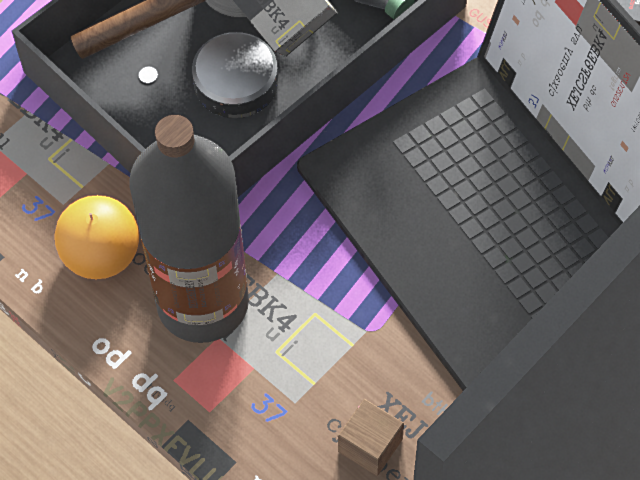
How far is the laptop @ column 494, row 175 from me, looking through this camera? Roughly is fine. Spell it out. One hundred seventy centimetres.
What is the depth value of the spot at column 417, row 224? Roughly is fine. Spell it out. One hundred sixty-eight centimetres.
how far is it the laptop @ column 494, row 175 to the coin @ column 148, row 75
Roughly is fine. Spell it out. Thirty-seven centimetres.
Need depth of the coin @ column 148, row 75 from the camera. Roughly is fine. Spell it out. One hundred seventy-seven centimetres.
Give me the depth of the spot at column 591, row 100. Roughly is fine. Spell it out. One hundred sixty-three centimetres.
